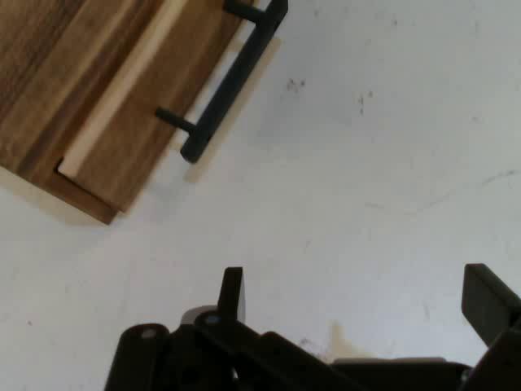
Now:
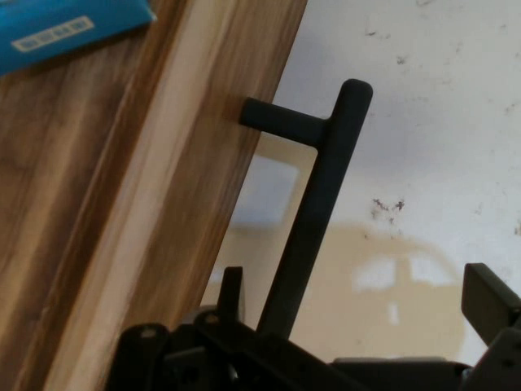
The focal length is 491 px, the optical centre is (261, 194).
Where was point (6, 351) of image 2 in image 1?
[105, 47]
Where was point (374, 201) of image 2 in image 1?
[289, 80]
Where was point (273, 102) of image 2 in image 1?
[245, 26]
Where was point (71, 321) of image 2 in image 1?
[132, 47]
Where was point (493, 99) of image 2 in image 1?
[359, 37]
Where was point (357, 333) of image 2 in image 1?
[267, 144]
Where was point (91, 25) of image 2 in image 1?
out of view
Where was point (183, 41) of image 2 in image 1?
out of view
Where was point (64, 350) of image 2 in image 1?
[127, 59]
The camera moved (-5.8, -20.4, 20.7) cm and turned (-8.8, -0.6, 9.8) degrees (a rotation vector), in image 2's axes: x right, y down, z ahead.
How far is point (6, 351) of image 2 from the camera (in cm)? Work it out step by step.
In image 1: (105, 47)
Lens distortion: small
With the camera's turn undone = (105, 47) rotated by (8.8, 0.6, -9.8) degrees = (72, -8)
Shift in y = -8 − 351 = -359 px
Pixels from centre = -8 − 194 = -202 px
Depth = (focal length × move down − pixels from centre × move ahead) ÷ shift = (491 × (-20.4) − (-202) × 20.7) ÷ (-359) = (-10016.4 − (-4181.4)) ÷ (-359) = -5835 ÷ (-359) = 16.3 cm
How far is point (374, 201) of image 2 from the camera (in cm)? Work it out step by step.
In image 1: (289, 80)
Lens distortion: small
With the camera's turn undone = (289, 80) rotated by (8.8, 0.6, -9.8) degrees = (268, -7)
Shift in y = -7 − 201 = -208 px
Pixels from centre = -7 − 194 = -201 px
Depth = (focal length × move down − pixels from centre × move ahead) ÷ shift = (491 × (-20.4) − (-201) × 20.7) ÷ (-208) = (-10016.4 − (-4160.7)) ÷ (-208) = -5855.7 ÷ (-208) = 28.2 cm
